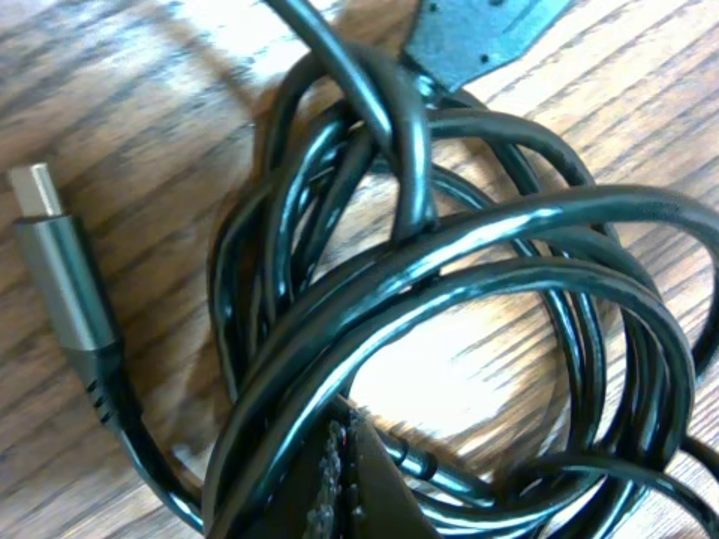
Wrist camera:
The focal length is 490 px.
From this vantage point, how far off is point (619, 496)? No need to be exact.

116 mm.

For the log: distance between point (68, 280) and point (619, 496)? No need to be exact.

126 mm.

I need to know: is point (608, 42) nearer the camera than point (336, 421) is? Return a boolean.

False

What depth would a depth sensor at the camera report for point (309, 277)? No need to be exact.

85 mm.

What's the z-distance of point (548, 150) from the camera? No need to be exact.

93 mm.

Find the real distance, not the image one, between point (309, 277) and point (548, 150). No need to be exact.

51 mm.

